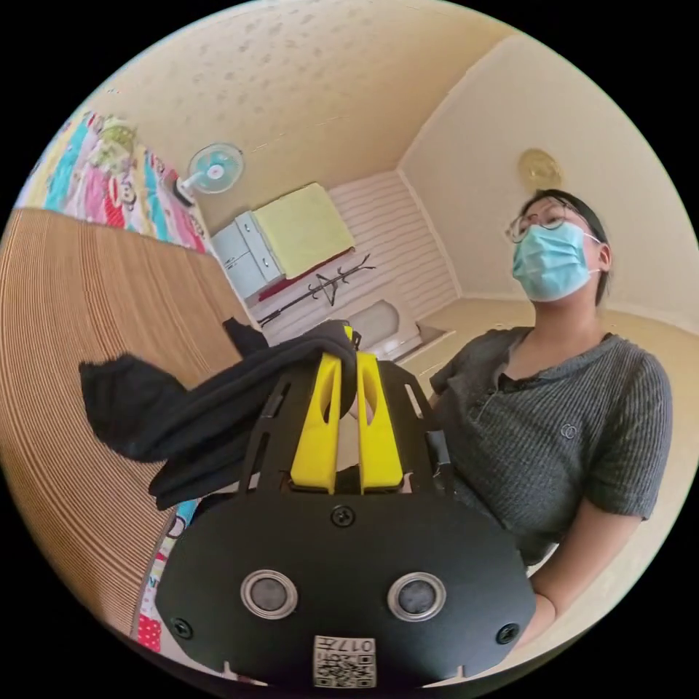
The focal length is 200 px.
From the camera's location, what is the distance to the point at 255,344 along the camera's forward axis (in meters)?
1.296

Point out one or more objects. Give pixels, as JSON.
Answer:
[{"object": "ribbed mat", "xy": [80, 328]}, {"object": "pants", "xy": [218, 415]}, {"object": "cabinet", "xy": [247, 255]}, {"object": "wall fan", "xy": [211, 169]}, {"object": "bright patterned sheet", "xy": [109, 182]}, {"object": "person", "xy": [561, 437]}]
